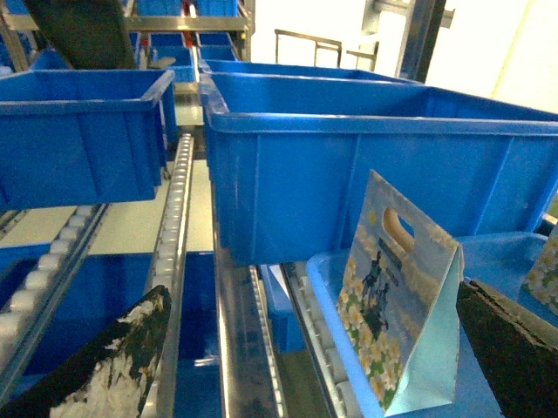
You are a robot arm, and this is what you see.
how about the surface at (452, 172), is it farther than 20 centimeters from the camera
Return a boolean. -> True
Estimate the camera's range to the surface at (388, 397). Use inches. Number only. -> 10.0
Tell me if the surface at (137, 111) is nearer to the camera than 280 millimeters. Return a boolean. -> False
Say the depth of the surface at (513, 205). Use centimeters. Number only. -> 46.6
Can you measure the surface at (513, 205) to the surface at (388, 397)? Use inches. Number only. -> 13.5
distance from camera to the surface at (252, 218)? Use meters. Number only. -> 0.366
